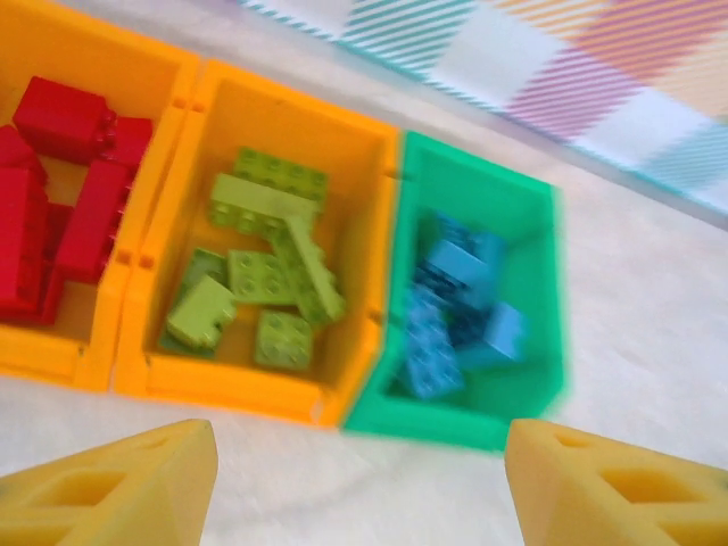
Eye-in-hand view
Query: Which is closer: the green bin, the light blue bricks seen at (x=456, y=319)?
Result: That's the green bin.
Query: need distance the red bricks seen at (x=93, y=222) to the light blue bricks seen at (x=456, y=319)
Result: Looks like 231 mm.
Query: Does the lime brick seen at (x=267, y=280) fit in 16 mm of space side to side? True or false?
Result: False
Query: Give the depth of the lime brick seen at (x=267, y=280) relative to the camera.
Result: Maybe 272 mm.
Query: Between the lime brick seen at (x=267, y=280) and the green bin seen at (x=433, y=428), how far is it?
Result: ~134 mm
